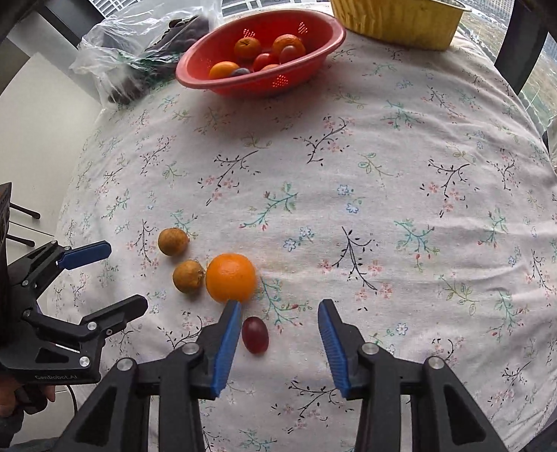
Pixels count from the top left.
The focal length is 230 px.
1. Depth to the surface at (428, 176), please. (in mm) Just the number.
163
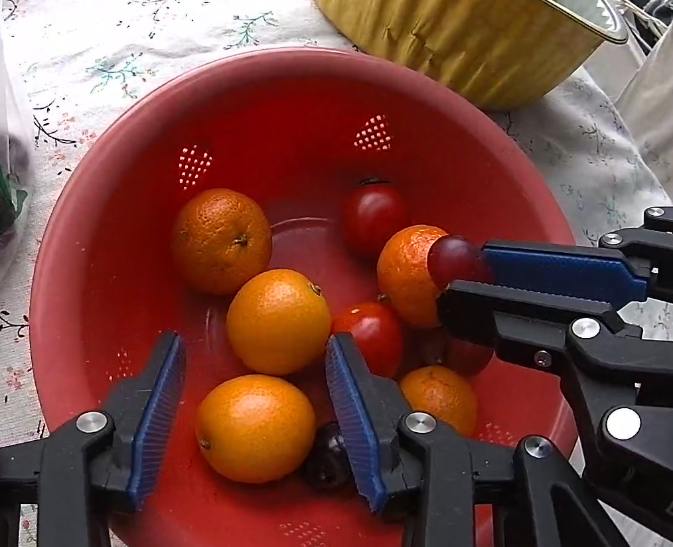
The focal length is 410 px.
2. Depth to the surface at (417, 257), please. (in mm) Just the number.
143
